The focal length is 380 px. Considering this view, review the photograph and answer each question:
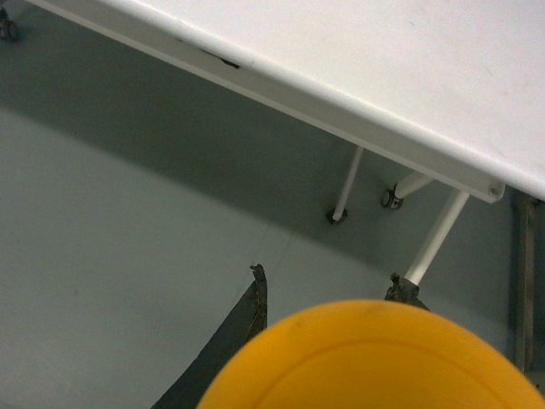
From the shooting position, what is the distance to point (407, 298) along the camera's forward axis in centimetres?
9.9

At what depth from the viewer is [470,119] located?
1.281ft

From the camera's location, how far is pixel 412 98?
386 mm

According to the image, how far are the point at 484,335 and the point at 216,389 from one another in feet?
4.081

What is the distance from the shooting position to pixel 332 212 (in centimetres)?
112.2

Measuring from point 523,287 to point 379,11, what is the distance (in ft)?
3.391

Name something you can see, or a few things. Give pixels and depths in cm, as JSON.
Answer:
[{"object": "yellow button", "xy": [377, 366], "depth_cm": 6.3}]

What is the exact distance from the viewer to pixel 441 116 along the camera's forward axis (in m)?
0.383

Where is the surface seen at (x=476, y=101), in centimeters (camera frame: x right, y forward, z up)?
(22.3, 40.6, 11.3)

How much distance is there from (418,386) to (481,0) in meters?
0.597

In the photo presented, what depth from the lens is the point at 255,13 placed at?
1.289ft

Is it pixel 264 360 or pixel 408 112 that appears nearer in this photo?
pixel 264 360

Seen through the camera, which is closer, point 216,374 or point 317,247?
point 216,374

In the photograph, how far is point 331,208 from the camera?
1.169 metres

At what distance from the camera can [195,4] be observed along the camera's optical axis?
15.01 inches

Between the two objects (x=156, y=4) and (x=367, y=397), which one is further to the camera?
(x=156, y=4)

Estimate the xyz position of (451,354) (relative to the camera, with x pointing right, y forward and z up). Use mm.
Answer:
(31, 64, -26)

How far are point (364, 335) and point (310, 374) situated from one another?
0.012 m
